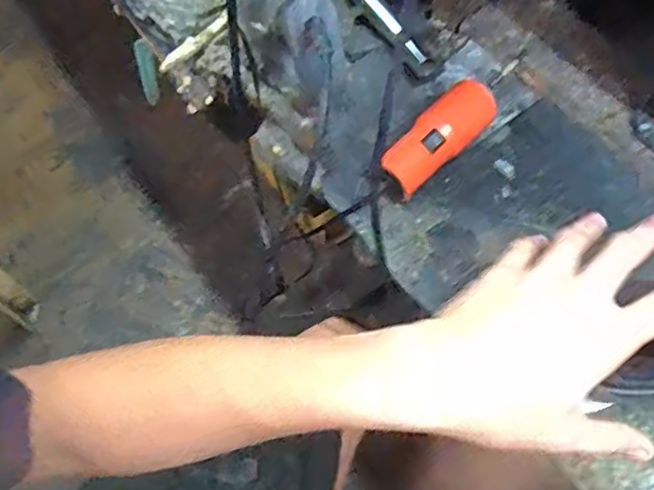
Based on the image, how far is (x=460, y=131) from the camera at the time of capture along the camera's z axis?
0.54m

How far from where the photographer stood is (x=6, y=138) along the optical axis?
59.57 inches

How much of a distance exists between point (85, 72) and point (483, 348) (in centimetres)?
138.7

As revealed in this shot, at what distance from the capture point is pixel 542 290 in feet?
1.14

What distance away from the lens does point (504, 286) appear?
0.35 meters

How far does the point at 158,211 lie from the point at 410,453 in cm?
66.6

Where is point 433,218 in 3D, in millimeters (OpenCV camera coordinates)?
(89, -23, 536)

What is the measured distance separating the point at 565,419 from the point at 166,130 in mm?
1283

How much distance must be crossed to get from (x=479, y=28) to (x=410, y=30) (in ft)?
0.23

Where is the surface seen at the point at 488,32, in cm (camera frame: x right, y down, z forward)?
(15.8, -20.8, 62.7)

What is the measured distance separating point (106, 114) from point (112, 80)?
7.8cm

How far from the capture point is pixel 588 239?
0.37 m

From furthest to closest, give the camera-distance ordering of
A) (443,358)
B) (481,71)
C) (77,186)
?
(77,186)
(481,71)
(443,358)

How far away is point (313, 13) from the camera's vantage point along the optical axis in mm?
460

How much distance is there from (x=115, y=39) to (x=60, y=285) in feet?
1.93

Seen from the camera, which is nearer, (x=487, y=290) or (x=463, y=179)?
(x=487, y=290)

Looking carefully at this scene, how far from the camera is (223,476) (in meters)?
0.55

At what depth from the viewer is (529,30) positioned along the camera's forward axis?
613 mm

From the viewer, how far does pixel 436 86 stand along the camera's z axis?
609mm

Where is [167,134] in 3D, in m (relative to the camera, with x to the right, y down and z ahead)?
(-0.361, -0.251, 1.460)

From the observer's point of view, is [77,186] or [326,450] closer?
[326,450]

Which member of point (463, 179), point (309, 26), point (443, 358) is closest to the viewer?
point (443, 358)

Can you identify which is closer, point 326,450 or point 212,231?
point 326,450
